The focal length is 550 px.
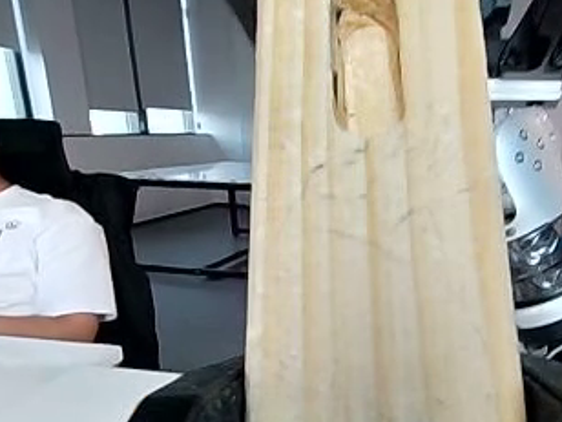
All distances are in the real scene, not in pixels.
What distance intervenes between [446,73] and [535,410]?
5.2 cm

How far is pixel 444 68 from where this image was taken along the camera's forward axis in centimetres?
8.9

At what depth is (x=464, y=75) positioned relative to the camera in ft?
0.288

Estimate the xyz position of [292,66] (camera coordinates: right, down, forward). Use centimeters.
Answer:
(0.2, -2.2, 9.6)

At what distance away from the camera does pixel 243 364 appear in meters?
0.082

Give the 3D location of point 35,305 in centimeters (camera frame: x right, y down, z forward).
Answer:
(-45.5, 18.4, 111.2)

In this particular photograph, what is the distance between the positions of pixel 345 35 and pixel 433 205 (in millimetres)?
34

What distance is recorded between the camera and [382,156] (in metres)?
0.085

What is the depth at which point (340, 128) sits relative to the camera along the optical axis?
0.089 m

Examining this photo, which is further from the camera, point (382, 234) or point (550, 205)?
point (550, 205)

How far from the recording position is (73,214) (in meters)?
1.210

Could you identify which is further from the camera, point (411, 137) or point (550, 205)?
point (550, 205)

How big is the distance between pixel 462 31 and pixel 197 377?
6.7 cm

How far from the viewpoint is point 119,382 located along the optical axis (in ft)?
2.580

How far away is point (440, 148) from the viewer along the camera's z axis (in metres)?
0.083

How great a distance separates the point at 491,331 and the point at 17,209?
4.022 feet

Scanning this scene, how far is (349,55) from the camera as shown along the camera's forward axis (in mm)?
94

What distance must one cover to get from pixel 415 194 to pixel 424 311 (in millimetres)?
18

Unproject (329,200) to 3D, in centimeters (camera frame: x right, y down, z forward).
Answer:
(0.7, -0.2, 8.4)

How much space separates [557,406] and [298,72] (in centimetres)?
6.4
